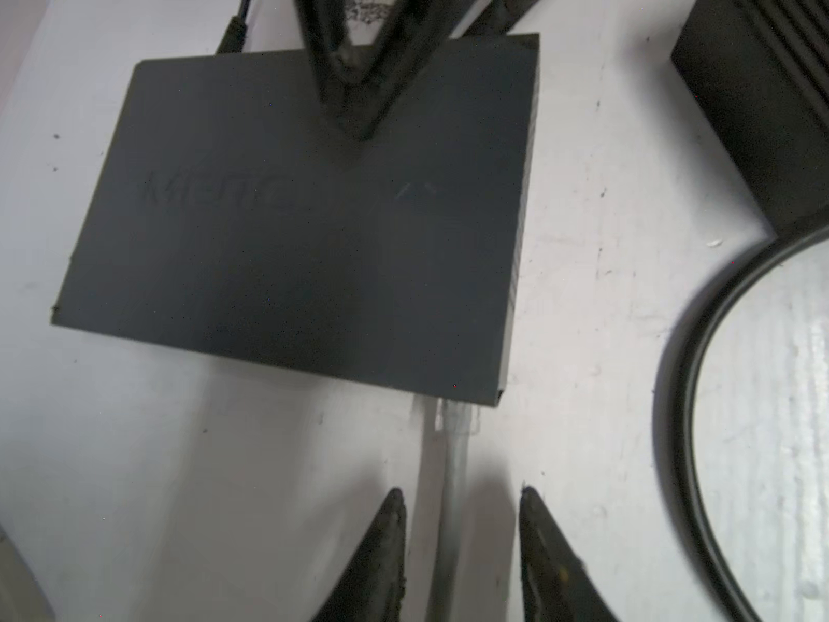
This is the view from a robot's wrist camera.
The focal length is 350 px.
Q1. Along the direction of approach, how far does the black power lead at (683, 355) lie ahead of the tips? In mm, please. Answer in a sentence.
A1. It's 22 millimeters.

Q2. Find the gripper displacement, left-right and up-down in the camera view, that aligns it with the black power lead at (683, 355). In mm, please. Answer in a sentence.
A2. I'd say 66 millimeters to the right and 30 millimeters up.

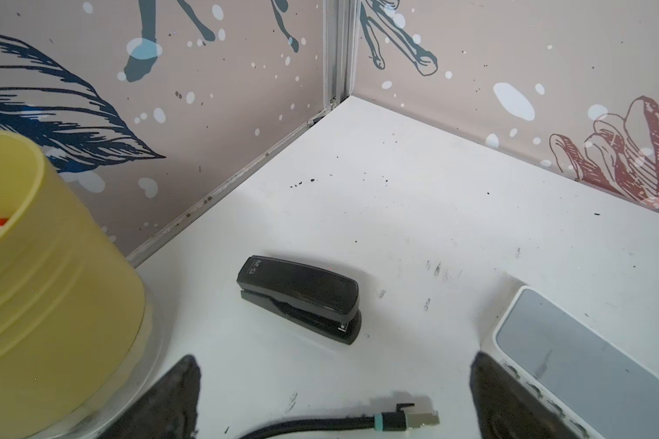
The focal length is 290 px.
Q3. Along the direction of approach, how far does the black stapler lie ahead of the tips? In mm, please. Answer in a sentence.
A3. It's 104 millimeters.

